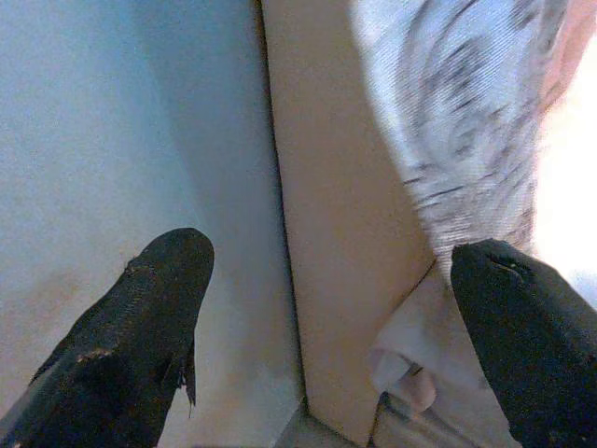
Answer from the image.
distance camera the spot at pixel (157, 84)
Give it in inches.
8.5 inches
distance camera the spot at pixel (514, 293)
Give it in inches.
3.0 inches
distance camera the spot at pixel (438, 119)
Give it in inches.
5.9 inches
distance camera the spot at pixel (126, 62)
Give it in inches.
7.7 inches
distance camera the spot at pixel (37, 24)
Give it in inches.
6.2 inches
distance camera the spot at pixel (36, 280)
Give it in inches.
7.9 inches
